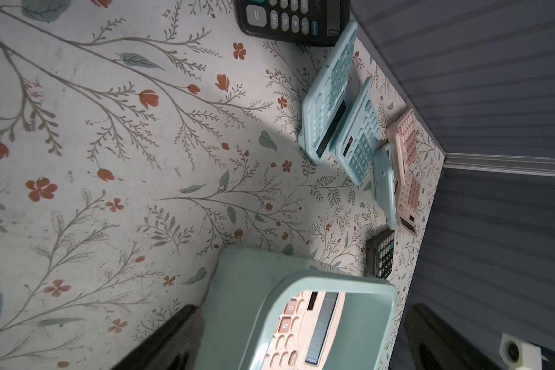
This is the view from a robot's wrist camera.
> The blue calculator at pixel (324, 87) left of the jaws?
no
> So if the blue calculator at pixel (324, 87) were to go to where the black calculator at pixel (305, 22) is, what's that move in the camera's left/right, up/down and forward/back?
left: 0.8 inches, then up: 3.6 inches, then forward: 1.5 inches
